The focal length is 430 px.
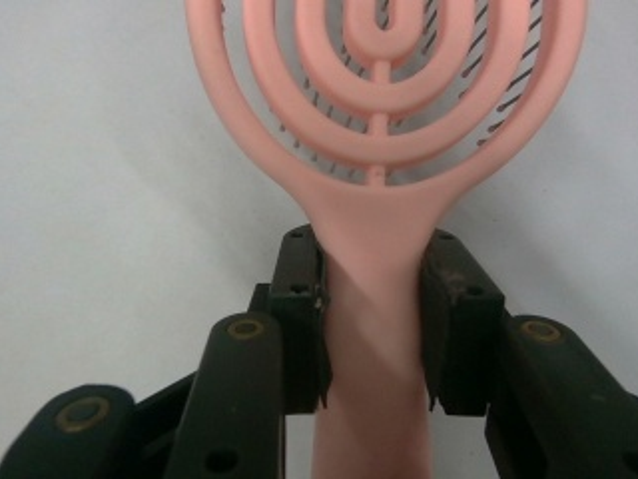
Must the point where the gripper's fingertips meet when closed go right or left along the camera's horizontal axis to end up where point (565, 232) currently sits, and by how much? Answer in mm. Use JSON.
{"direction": "right", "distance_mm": 67}

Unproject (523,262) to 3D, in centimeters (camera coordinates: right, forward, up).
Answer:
(6.3, 13.2, -0.7)

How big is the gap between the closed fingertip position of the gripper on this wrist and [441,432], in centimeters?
5.5

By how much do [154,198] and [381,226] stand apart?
8.7 cm

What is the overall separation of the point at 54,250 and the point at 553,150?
0.516 feet

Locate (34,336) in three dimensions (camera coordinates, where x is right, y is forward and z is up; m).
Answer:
(-0.083, 0.127, -0.028)

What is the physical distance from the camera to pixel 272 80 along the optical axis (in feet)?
0.231

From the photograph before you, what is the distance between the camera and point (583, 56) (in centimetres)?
14.1

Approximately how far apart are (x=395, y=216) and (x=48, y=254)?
11.0 centimetres

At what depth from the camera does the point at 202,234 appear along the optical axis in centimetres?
13.1

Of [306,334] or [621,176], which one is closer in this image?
[306,334]

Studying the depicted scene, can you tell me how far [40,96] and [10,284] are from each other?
0.192 ft

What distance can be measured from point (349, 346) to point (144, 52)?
0.119 m

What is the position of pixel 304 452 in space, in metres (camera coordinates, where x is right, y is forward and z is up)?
(-0.004, 0.122, -0.060)

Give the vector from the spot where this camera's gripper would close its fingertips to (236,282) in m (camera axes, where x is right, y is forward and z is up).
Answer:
(-0.035, 0.018, -0.006)

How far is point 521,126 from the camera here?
69 mm

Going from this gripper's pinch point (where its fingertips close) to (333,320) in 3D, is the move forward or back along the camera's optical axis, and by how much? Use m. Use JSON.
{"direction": "back", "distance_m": 0.040}

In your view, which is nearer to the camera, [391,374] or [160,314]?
[391,374]

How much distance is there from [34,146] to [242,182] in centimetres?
6.5

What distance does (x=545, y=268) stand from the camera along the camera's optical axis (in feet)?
0.433

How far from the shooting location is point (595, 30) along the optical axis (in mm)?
143

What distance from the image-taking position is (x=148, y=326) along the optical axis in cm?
12.8

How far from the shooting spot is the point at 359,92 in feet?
0.230

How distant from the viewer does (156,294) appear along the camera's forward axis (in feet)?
0.423
